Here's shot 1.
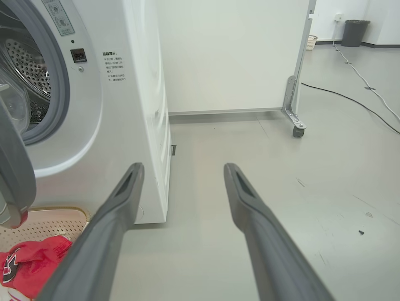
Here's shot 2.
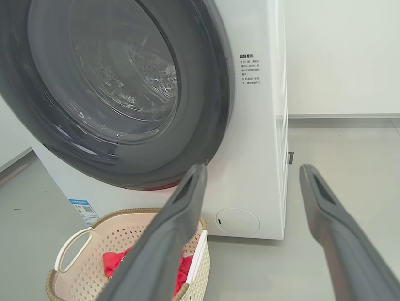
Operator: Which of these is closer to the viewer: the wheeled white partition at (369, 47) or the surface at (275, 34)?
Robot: the surface at (275, 34)
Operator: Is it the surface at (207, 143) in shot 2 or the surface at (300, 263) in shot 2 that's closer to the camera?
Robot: the surface at (207, 143) in shot 2
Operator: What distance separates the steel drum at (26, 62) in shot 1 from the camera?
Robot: about 0.639 meters
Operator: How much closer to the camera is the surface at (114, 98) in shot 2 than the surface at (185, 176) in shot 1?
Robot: 0.247 meters
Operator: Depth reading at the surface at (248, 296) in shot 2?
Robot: about 0.486 meters
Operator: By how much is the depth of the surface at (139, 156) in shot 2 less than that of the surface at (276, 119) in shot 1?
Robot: 0.665 meters
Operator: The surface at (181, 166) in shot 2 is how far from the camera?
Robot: about 0.452 meters
